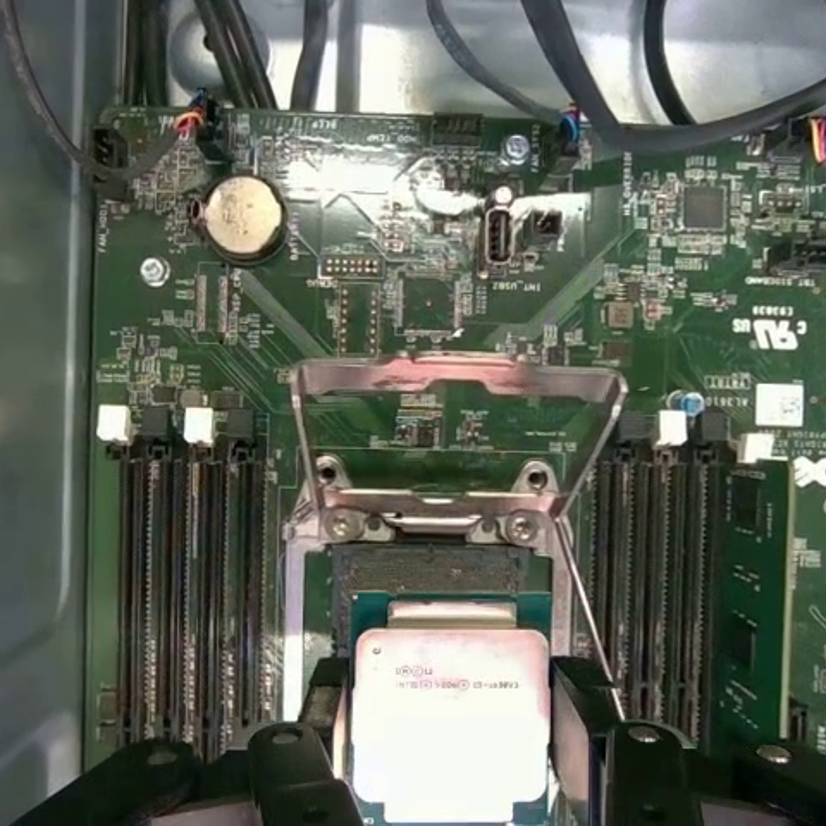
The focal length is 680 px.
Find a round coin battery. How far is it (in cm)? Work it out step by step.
Position in the image: (241, 217)
Edge pixels: (215, 183), (273, 253)
Size in the image = √((273 - 215)² + (253 - 183)²) = 91 px
True size ≈ 2.4 cm
Depth = focal length · true size / size in the image = 680 · 2.4 / 91 = 17.9 cm
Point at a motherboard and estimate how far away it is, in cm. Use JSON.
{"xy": [379, 277], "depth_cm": 18.4}
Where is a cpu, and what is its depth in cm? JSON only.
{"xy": [449, 715], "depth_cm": 14.5}
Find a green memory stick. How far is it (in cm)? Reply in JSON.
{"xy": [758, 570], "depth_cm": 16.4}
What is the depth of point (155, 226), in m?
0.182
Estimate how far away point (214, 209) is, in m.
0.178
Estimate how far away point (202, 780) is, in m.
0.104
